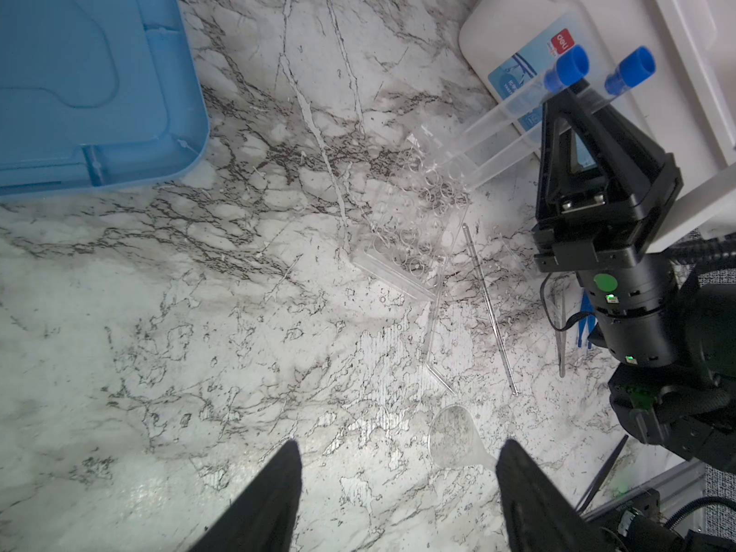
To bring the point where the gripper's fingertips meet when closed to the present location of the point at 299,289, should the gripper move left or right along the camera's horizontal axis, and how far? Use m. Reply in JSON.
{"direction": "left", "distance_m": 0.063}

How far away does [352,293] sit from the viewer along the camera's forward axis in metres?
0.278

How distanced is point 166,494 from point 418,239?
0.270 m

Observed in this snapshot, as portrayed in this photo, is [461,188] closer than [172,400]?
No

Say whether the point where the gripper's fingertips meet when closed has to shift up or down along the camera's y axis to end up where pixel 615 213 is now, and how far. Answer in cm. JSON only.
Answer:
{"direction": "up", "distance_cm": 8.9}

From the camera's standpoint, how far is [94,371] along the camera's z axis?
212mm

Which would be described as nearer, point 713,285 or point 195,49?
point 713,285

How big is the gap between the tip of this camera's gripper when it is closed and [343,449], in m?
0.201

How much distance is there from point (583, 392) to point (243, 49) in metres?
0.529

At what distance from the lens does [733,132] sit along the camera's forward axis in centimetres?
22.0

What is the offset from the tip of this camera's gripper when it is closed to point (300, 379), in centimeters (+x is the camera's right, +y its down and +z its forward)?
(-6.3, 2.7, 16.6)

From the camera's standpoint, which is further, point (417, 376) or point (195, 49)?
point (417, 376)

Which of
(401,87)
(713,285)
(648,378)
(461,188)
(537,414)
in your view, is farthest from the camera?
(537,414)

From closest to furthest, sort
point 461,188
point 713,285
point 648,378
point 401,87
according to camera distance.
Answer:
point 713,285 < point 648,378 < point 401,87 < point 461,188

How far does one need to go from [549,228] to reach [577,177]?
0.141 feet

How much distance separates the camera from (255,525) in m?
0.066

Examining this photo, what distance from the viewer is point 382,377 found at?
28.6 centimetres

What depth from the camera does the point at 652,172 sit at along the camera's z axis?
179mm

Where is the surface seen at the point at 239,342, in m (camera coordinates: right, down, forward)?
(-0.095, 0.048, 0.243)

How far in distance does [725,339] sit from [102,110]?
1.349ft

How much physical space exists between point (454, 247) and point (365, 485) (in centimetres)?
23.2

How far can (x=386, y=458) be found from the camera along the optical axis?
0.286m

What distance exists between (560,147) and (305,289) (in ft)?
0.703

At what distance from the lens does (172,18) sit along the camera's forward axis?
227 millimetres

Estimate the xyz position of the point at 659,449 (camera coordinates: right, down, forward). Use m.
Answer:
(0.508, 0.283, 0.480)

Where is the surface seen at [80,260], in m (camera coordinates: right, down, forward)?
(-0.178, -0.009, 0.211)

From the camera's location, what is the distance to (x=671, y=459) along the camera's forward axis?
499 millimetres
